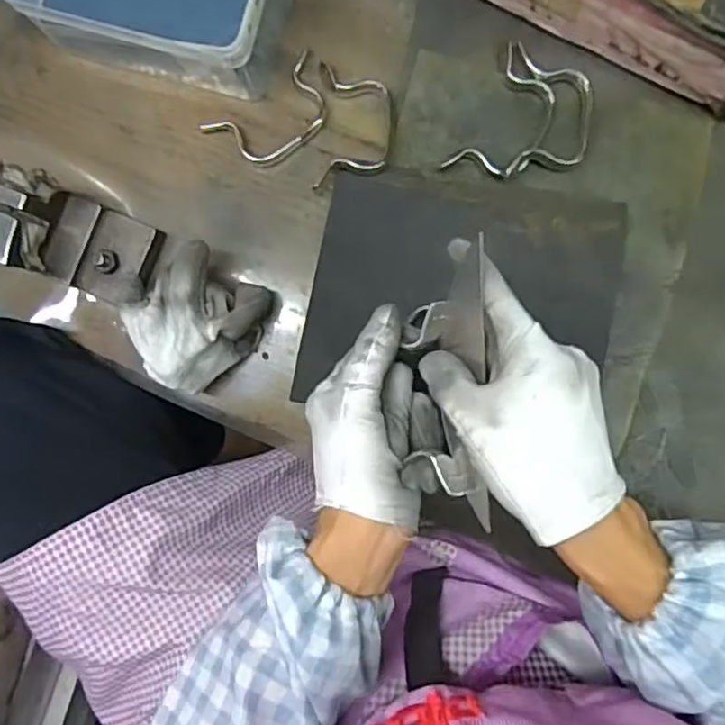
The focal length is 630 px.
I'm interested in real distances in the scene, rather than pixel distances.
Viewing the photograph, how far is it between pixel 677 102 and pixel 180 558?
46.3 centimetres

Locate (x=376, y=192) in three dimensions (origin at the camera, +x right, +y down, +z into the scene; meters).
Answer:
(0.009, -0.121, 0.442)

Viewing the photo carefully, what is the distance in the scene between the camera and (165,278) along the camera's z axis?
407 mm

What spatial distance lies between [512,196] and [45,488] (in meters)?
0.387

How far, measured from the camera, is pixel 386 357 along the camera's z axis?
1.121 feet

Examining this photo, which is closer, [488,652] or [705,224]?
[488,652]

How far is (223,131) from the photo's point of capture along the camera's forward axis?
46.4cm

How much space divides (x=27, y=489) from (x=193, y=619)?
0.480 feet

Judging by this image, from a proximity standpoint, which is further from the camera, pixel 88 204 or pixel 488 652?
pixel 88 204

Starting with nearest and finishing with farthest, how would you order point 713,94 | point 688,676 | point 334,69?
point 688,676, point 713,94, point 334,69

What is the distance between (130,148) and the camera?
472mm

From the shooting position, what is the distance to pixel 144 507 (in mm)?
429

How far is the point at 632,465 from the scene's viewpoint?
0.447m

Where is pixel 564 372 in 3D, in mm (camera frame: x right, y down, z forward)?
(88, 4, 283)

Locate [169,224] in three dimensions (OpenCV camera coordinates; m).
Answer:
(-0.144, -0.103, 0.463)

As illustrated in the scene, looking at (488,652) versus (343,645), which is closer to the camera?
(343,645)

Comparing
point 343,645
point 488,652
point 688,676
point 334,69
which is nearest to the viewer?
point 688,676

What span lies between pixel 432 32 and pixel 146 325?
0.958 ft

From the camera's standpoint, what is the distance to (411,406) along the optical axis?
365mm

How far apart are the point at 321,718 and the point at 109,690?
7.31 inches

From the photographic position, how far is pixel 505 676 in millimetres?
366

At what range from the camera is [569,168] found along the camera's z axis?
0.446m

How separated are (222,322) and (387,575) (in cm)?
18.5
